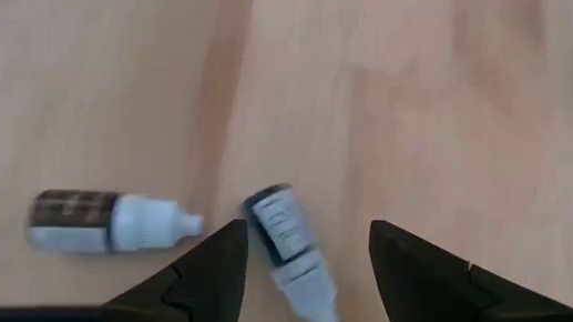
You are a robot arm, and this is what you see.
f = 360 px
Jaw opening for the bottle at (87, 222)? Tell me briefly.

The width across the bottle at (87, 222) works out to 1.9 cm.

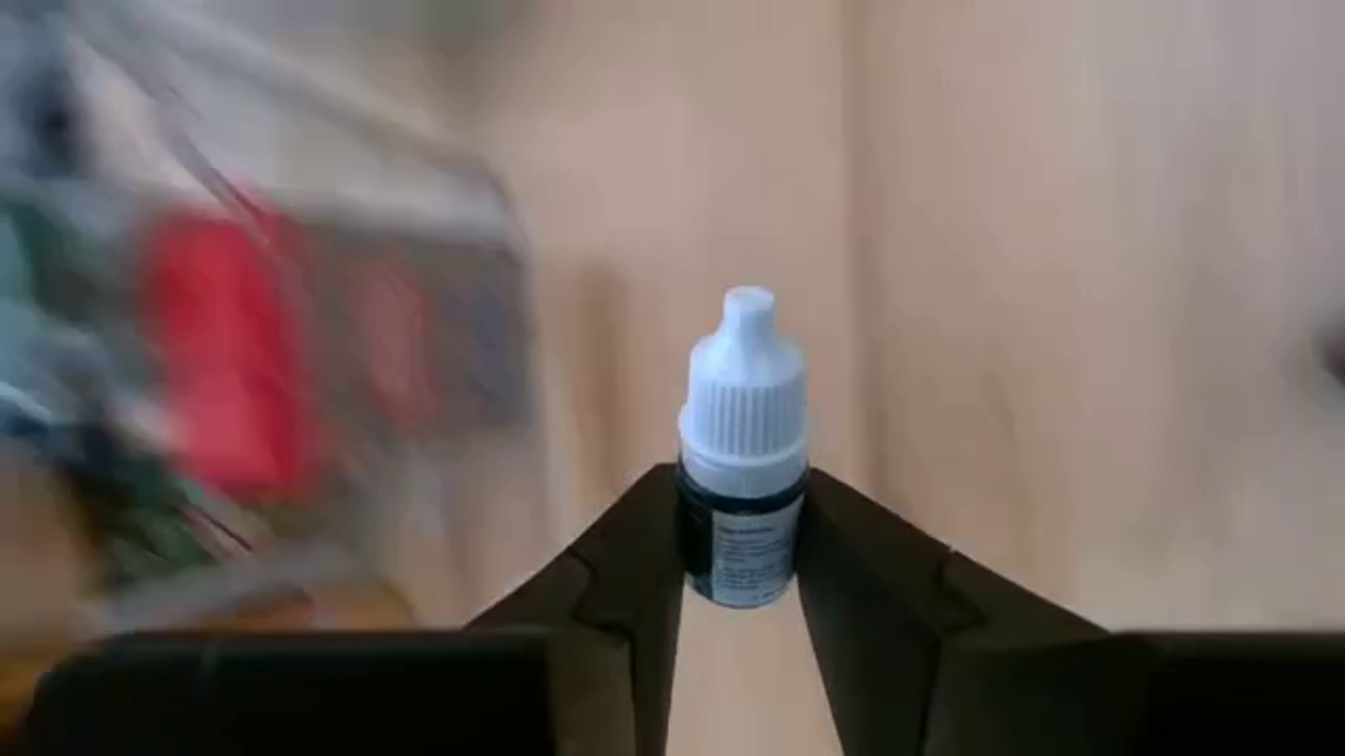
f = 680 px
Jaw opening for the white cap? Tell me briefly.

The width across the white cap works out to 1.5 cm.

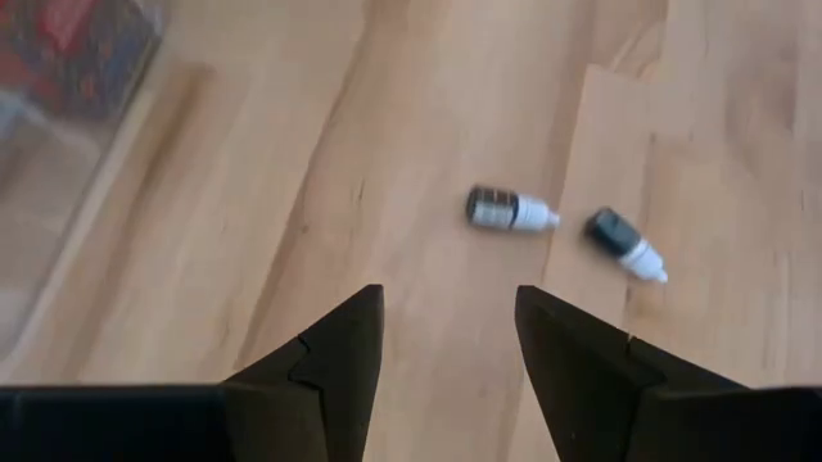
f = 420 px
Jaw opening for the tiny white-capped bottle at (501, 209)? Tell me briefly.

The width across the tiny white-capped bottle at (501, 209) works out to 1.9 cm.

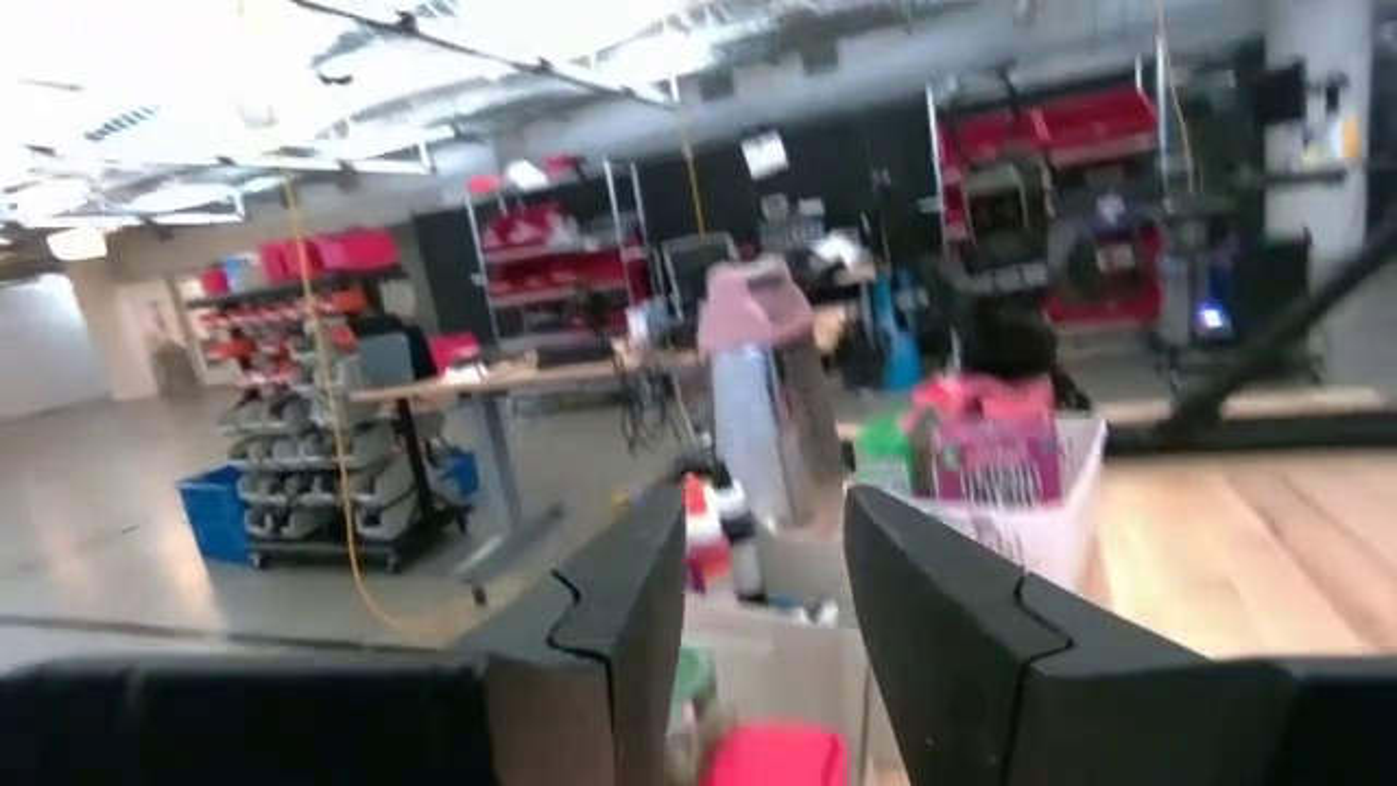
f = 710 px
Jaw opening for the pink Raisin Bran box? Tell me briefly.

The width across the pink Raisin Bran box works out to 5.4 cm.

